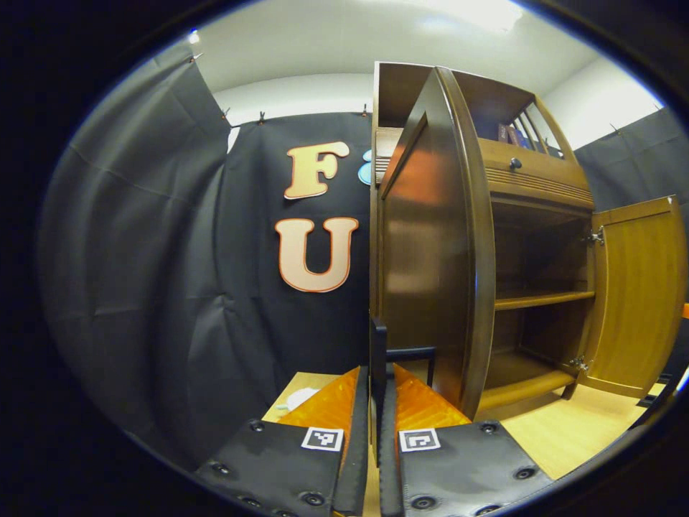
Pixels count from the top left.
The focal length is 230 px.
Prompt: How far off is the spot at pixel (306, 140) from whoever took this picture? (in mm) Return JSON.
Response: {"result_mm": 940}

Prompt: Tell me how far into the scene the spot at pixel (510, 378) sits, measured from the camera. (in mm) Return JSON.
Response: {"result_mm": 438}

Prompt: Which is closer to where the photo was taken from, the spot at pixel (551, 365) or the spot at pixel (221, 284)? Return JSON.
Response: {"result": "spot at pixel (551, 365)"}

Prompt: For this image, determine the depth of the spot at pixel (543, 197). (in mm) Return JSON.
Response: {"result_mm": 327}

Prompt: How far is it from the spot at pixel (221, 284) over to the spot at pixel (551, 365)? (in mm) Return JSON.
Response: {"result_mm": 1227}

Prompt: Does the camera see the spot at pixel (533, 193) at a greater distance than the spot at pixel (359, 254)? Return JSON.
Response: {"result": false}

